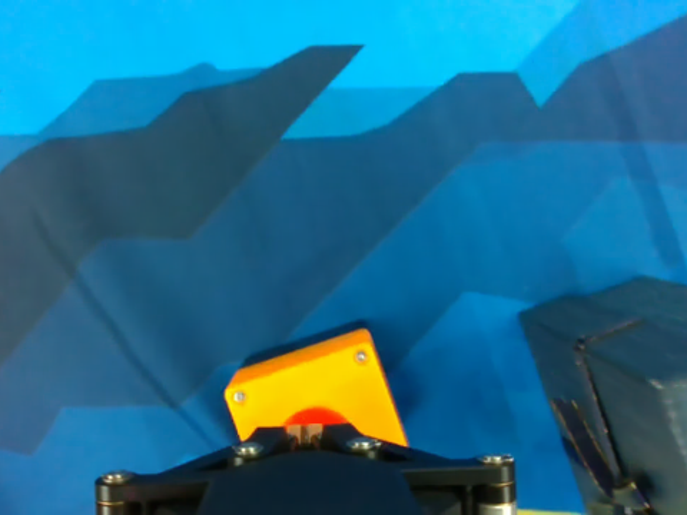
Prompt: Is it the point at (292, 163) or the point at (358, 345) that's closer to the camera?
Response: the point at (358, 345)

Prompt: distance from camera to the point at (262, 253)?
Response: 38.4 centimetres

Prompt: Looking at this photo, would you say the point at (487, 354) is nearer to the camera than the point at (348, 371)?
Response: no

Prompt: Estimate the camera's range to the point at (421, 208).
Response: 38.0 centimetres

